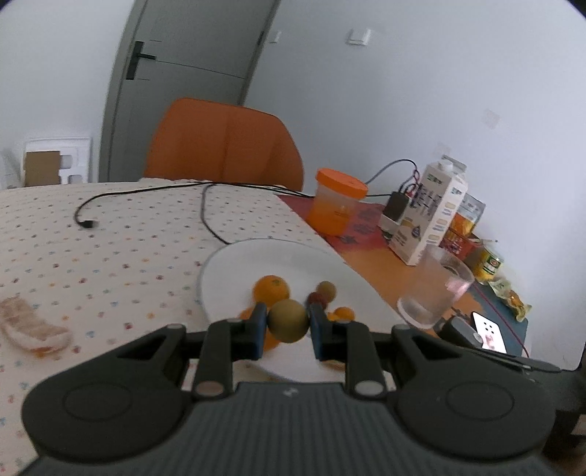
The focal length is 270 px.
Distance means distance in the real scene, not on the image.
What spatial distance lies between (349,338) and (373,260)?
16.23 inches

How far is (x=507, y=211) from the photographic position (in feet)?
1.907

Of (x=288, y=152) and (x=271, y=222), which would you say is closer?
(x=271, y=222)

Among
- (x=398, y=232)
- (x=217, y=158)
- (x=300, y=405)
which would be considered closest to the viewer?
(x=300, y=405)

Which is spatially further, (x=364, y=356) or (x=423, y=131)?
(x=423, y=131)

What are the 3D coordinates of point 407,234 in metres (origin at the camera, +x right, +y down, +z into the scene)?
(0.235, -0.019, 0.510)

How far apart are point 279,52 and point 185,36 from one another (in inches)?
22.18

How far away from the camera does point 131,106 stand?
3.941ft

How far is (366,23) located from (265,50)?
786 millimetres

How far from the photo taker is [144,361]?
0.065 m

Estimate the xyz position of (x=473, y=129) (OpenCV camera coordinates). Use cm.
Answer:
(54.8, -34.4, 62.7)

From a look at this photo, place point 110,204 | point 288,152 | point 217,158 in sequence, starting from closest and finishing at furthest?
point 110,204, point 217,158, point 288,152

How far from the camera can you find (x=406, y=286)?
0.439m

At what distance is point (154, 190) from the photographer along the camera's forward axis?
43.5cm

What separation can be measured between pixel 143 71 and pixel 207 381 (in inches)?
65.20

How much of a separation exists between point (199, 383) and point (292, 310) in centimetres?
7.8

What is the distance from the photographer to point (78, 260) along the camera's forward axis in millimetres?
237

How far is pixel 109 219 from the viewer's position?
318 mm

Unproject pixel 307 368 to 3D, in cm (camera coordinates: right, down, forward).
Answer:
(1.6, 11.1, 22.6)

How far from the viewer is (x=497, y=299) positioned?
1.719 ft

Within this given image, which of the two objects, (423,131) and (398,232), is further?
(423,131)

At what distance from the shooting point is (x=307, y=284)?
33.0 centimetres

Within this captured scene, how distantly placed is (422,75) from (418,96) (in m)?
0.086
